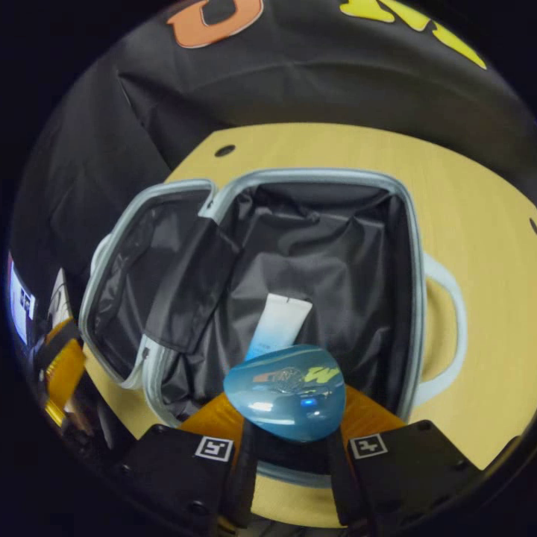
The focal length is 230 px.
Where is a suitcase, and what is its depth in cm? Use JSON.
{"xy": [415, 298], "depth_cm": 16.6}
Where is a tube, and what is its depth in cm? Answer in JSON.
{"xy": [277, 324], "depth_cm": 23.9}
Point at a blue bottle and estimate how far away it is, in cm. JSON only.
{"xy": [285, 395], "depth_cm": 8.1}
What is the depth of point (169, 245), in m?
0.326
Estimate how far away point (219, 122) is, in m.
0.598
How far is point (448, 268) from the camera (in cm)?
25.2
